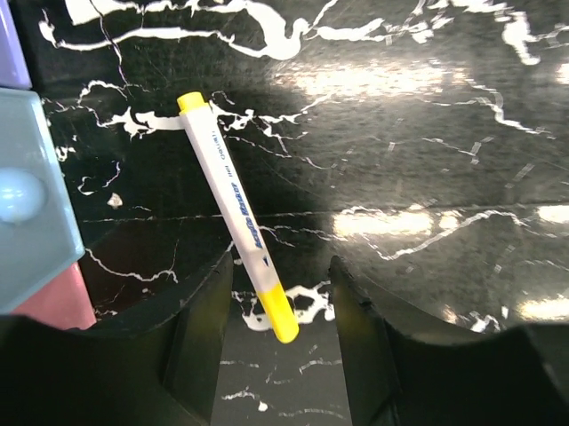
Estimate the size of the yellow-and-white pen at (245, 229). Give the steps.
Physical size ≈ 12.4 cm
Edges: (187, 93), (293, 339)
Size in the image = sqrt((293 - 187)^2 + (339 - 93)^2) = 268 px
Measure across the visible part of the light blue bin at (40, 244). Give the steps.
Physical size ≈ 7.4 cm
Edges: (42, 108), (42, 287)
Size in the image = 287 - 108 = 179 px
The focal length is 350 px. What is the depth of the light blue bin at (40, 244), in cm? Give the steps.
Depth = focal length * physical size / size in the image = 350 * 7.4 / 179 = 14.5 cm
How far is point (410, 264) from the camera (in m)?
0.173
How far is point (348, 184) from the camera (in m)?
0.160
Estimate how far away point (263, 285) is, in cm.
16.4
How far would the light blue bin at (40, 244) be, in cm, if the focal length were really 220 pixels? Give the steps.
Depth = focal length * physical size / size in the image = 220 * 7.4 / 179 = 9.1 cm
